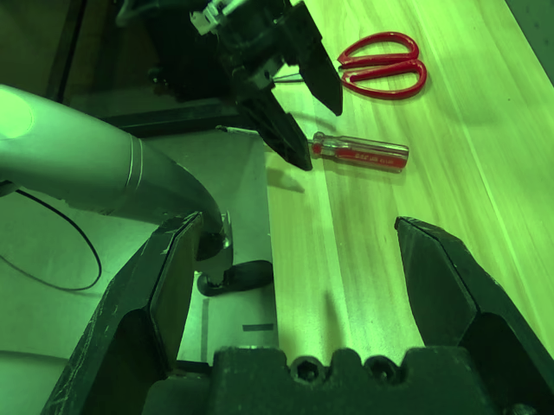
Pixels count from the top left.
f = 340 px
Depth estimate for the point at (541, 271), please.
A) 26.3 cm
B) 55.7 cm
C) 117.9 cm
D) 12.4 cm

A

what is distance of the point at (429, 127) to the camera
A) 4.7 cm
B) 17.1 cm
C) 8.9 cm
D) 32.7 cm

D

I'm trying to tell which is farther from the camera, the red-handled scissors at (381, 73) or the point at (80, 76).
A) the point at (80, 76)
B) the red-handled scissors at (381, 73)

A

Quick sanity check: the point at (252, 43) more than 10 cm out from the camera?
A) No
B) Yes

B

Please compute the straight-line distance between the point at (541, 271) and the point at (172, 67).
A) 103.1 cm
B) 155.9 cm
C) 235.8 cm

A

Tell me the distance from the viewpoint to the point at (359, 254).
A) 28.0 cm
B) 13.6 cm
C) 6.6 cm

A

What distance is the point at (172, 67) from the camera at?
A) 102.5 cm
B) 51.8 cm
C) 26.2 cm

A

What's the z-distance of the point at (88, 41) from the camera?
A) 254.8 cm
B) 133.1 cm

B

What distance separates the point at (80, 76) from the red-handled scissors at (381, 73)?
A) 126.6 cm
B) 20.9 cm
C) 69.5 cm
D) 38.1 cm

A

